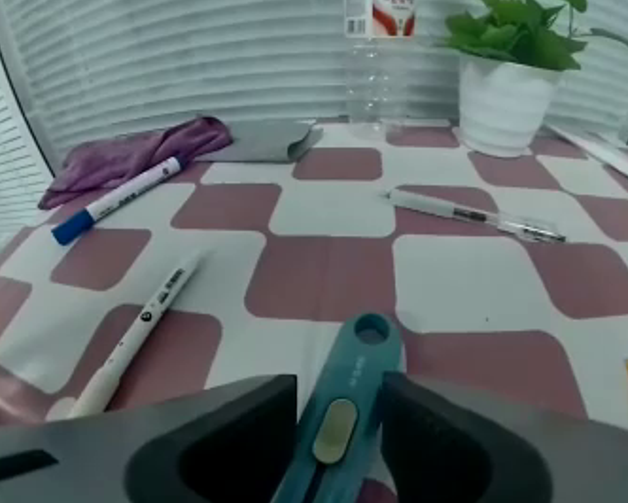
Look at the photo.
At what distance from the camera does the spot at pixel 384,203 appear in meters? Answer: 0.214 m
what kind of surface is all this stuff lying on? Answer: it's on a table covered with a checkered cloth in white and dusky red.
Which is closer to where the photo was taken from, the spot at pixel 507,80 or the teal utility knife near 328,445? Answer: the teal utility knife near 328,445
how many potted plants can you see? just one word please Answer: one
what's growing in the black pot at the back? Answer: the pot is actually white, and it has a leafy green plant in it.
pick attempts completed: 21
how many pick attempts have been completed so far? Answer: 21 pick attempts
